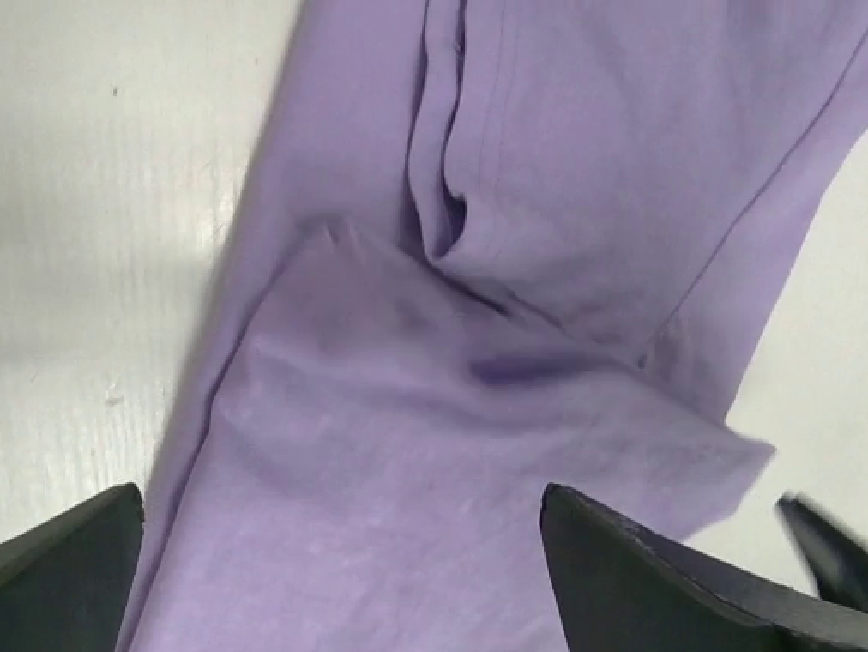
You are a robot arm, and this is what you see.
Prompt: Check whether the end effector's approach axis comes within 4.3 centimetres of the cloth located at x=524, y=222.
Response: No.

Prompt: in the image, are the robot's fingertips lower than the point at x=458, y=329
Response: Yes.

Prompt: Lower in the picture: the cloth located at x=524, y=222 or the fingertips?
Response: The fingertips.

